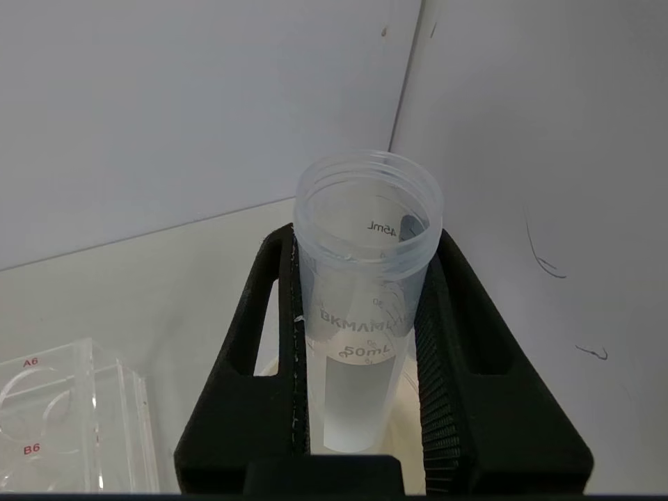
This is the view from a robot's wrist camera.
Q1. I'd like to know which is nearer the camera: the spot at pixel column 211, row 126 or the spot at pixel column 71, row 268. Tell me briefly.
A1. The spot at pixel column 211, row 126 is closer to the camera.

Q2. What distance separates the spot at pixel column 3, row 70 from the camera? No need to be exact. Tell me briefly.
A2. That's 0.18 metres.

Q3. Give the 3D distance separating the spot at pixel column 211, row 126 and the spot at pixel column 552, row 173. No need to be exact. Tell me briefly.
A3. Just about 0.17 metres.

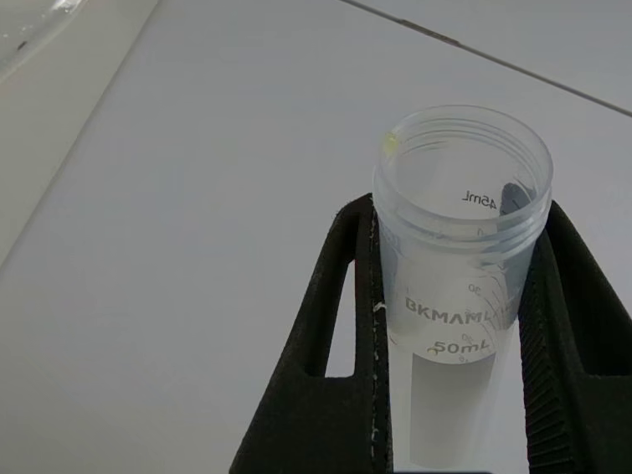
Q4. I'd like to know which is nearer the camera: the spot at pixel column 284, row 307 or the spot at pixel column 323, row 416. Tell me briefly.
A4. The spot at pixel column 323, row 416 is closer to the camera.

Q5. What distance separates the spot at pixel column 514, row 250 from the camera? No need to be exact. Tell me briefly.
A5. That's 0.13 metres.

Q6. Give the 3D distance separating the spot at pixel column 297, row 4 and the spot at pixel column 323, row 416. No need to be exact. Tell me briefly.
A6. Just about 0.34 metres.

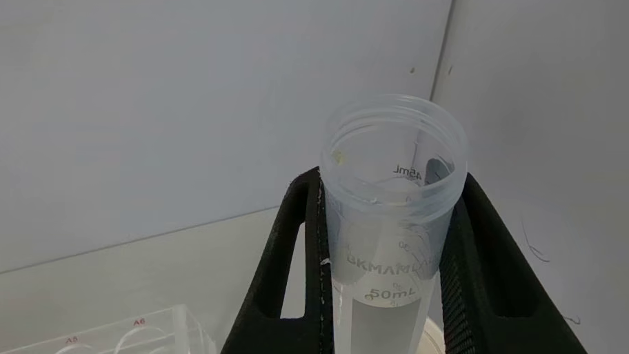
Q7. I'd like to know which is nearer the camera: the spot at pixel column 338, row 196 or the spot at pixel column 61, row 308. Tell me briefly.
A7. The spot at pixel column 338, row 196 is closer to the camera.

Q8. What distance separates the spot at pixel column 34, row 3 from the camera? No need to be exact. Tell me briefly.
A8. That's 0.21 metres.

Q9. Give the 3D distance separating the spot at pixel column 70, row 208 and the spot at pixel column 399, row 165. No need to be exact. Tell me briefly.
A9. Just about 0.25 metres.

